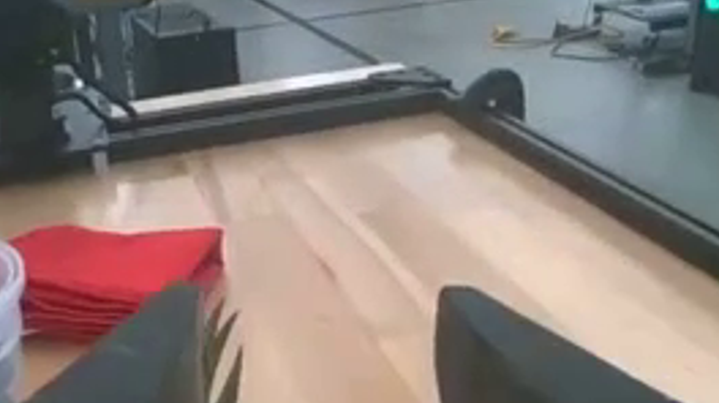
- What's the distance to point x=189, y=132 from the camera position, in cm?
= 79.9
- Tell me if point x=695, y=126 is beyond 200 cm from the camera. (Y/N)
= Y
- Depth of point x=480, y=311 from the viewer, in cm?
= 9.7
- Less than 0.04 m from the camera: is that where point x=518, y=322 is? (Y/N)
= N
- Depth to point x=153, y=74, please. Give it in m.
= 2.481
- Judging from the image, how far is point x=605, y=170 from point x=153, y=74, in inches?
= 78.7
